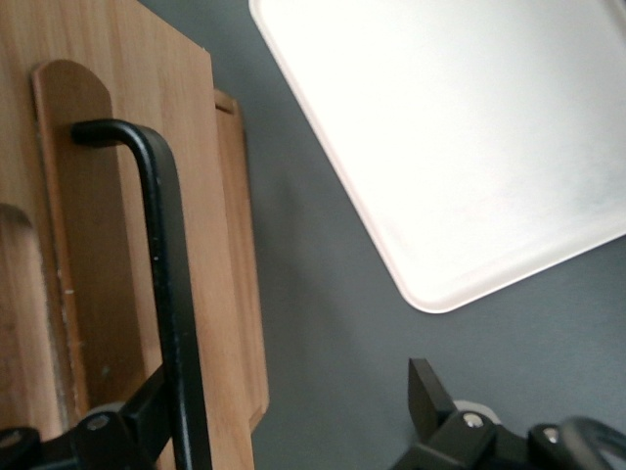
Query: Could you estimate how far the point at (510, 207) is from the camera? No need to be exact.
Result: From where the picture was taken, the point at (510, 207) is about 350 mm away.
Query: Say the depth of the point at (235, 454). No need to be exact.
Result: The point at (235, 454) has a depth from the camera of 213 mm.
Query: I'm checking: the point at (524, 430) further than 300 mm from the camera?
Result: Yes
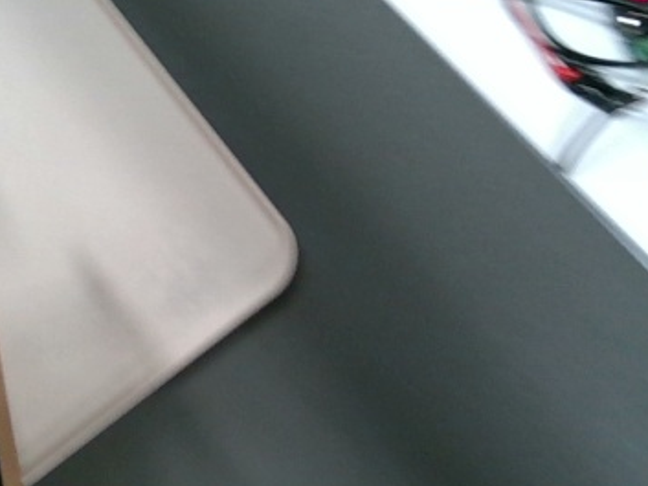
Query: Could you estimate how far the point at (303, 79) is from the camera? No need to be exact.
Result: From where the picture was taken, the point at (303, 79) is about 504 mm away.
Query: Say the depth of the point at (463, 6). No need to be exact.
Result: The point at (463, 6) has a depth from the camera of 525 mm.
Query: I'm checking: the point at (459, 244) further than 200 mm from the camera?
Result: Yes
